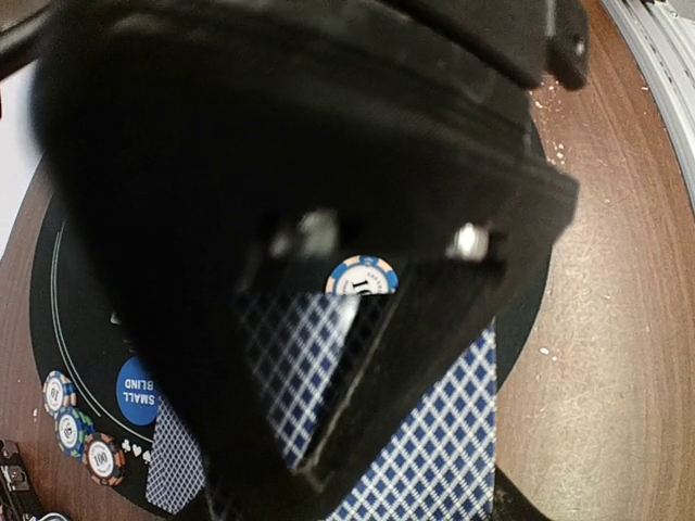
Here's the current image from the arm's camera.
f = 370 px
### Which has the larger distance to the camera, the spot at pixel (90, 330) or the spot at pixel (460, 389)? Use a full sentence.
Given the spot at pixel (90, 330) and the spot at pixel (460, 389), the farther one from the lens is the spot at pixel (90, 330).

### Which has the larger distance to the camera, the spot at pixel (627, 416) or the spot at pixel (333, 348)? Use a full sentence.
Given the spot at pixel (627, 416) and the spot at pixel (333, 348), the farther one from the lens is the spot at pixel (627, 416).

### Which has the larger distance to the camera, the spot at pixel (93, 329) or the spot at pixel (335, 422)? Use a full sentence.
Given the spot at pixel (93, 329) and the spot at pixel (335, 422), the farther one from the lens is the spot at pixel (93, 329).

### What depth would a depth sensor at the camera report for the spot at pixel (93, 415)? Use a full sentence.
The spot at pixel (93, 415) has a depth from the camera of 0.214 metres.

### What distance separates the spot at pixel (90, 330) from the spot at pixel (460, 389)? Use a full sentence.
From the spot at pixel (90, 330) to the spot at pixel (460, 389) it is 0.294 metres.

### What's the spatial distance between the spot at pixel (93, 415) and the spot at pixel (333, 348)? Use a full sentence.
Measured in 3D, the distance from the spot at pixel (93, 415) to the spot at pixel (333, 348) is 0.267 metres.

